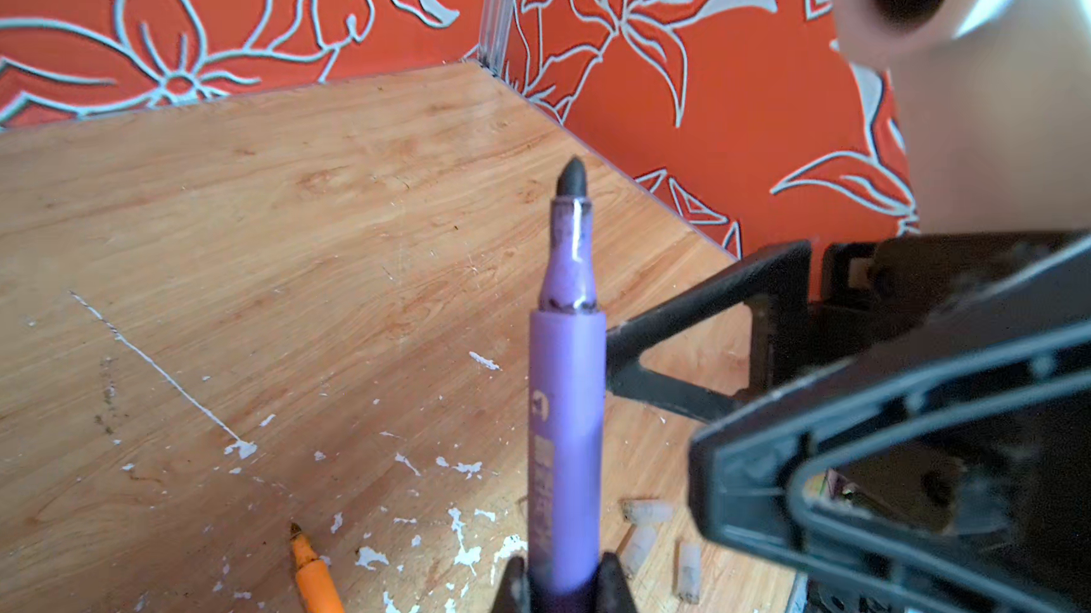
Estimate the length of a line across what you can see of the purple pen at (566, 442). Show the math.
Physical size ≈ 1.4 cm
Opposite edges: (528, 442), (601, 443)
Size in pixels = √((601 − 528)² + (443 − 442)²) = 73 px
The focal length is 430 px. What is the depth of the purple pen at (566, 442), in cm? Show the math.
Distance = focal length × physical size / size in pixels = 430 × 1.4 / 73 = 8.2 cm
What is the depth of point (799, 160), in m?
0.560
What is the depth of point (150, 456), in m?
0.259
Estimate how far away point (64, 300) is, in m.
0.297
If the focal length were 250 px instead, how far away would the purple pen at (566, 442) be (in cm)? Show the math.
Distance = focal length × physical size / size in pixels = 250 × 1.4 / 73 = 4.8 cm
